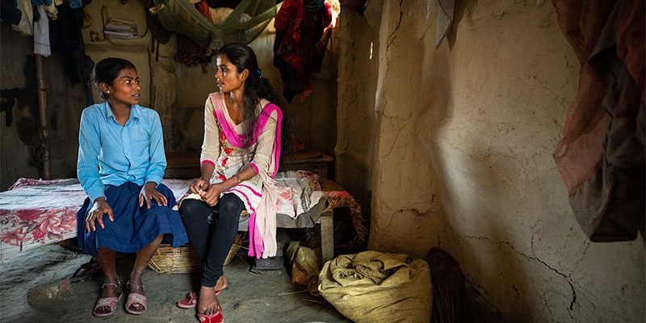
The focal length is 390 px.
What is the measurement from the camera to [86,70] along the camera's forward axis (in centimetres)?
434

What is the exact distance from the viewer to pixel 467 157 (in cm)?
199

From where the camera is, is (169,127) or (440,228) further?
(169,127)

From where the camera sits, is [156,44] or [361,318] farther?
[156,44]

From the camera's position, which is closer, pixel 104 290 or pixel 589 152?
pixel 589 152

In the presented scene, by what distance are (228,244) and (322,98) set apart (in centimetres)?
307

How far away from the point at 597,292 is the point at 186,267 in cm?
242

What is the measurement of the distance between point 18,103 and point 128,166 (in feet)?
6.96

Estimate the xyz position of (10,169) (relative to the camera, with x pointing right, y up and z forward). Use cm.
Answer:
(-287, -7, 356)

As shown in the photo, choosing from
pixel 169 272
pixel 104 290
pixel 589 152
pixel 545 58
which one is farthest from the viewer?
pixel 169 272

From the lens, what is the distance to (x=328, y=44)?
14.7 ft

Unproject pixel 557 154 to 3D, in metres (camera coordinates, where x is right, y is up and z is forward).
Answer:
(0.68, 0.02, 1.12)

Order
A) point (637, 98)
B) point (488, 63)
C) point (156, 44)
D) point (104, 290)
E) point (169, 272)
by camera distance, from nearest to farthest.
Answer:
point (637, 98)
point (488, 63)
point (104, 290)
point (169, 272)
point (156, 44)

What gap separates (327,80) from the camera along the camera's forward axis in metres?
4.90

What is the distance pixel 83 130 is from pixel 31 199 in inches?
32.7

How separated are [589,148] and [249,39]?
4173 millimetres

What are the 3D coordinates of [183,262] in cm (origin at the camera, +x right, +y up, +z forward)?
(-99, -72, 276)

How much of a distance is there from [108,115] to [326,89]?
3009 mm

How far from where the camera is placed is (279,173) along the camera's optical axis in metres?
3.61

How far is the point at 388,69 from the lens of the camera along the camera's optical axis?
102 inches

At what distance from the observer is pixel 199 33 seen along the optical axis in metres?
4.39

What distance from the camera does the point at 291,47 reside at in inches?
158

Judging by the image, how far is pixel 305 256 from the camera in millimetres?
2760
